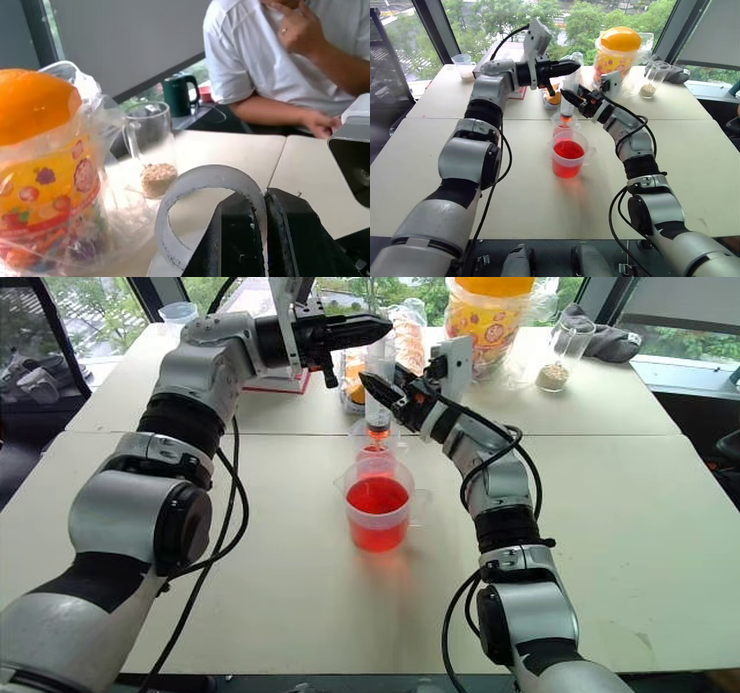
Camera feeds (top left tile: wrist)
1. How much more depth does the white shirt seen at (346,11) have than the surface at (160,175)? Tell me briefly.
Around 37.0 cm, I think.
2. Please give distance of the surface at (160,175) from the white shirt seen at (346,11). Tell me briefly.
Somewhere around 65.8 cm.
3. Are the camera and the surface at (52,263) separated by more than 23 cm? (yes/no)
Yes.
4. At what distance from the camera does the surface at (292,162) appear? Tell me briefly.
Depth: 60.6 cm.
